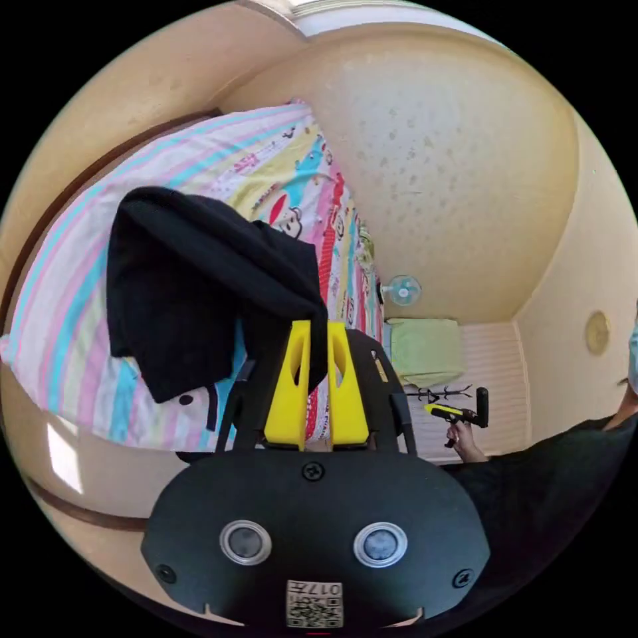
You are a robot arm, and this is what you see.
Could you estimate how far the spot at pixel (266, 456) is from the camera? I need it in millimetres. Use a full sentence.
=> Measured from the camera, the spot at pixel (266, 456) is 49mm away.
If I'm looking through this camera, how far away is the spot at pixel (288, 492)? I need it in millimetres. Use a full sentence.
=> From the lens, the spot at pixel (288, 492) is about 40mm away.
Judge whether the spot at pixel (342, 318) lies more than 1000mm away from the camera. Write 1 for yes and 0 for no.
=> 0
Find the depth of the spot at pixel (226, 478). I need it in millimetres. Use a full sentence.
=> The estimated depth of the spot at pixel (226, 478) from the camera is 41mm.
